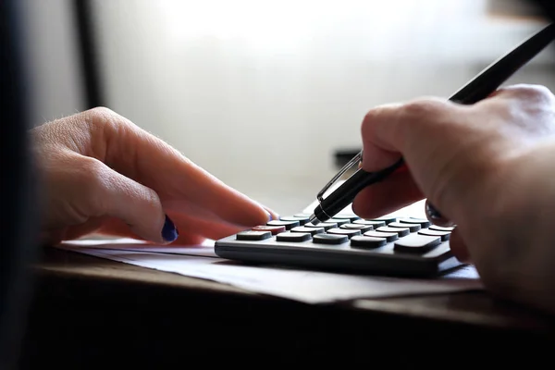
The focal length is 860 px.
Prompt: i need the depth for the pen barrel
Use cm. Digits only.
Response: 46

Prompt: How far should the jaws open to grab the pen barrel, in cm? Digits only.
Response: 1

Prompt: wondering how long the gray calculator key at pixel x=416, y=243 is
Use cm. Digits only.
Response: 2

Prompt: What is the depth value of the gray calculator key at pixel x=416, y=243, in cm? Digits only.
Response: 42

